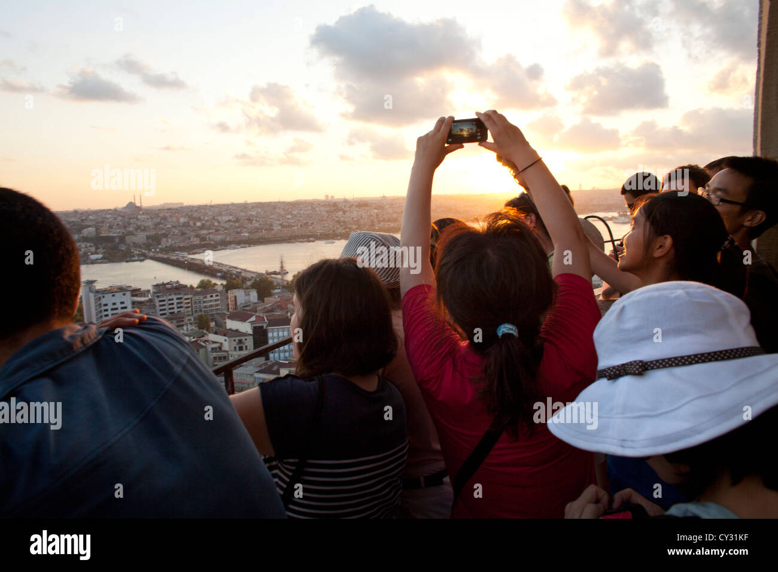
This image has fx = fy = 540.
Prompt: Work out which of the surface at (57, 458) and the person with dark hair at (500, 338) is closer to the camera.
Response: Looks like the surface at (57, 458).

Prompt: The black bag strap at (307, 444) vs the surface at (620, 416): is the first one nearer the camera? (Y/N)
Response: N

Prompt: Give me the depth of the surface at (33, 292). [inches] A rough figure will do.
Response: About 39 in from the camera.

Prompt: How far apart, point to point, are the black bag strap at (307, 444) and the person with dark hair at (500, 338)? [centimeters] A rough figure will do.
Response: About 51 cm apart.

